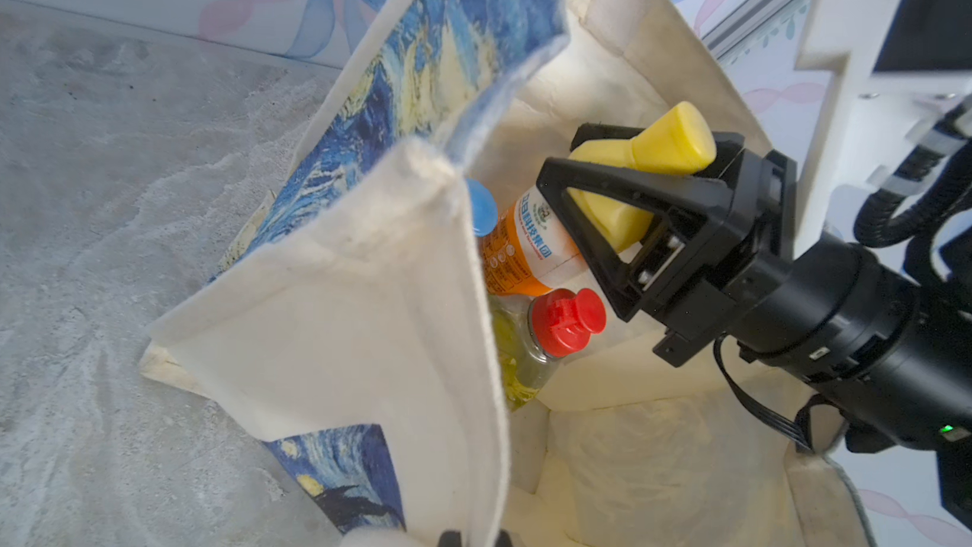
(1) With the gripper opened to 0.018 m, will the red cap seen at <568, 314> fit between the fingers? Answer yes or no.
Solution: no
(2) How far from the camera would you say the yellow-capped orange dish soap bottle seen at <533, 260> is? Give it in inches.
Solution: 8.6 in
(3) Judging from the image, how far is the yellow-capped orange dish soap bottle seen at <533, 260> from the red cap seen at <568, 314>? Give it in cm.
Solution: 4.6 cm
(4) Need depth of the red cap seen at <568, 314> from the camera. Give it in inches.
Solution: 7.3 in
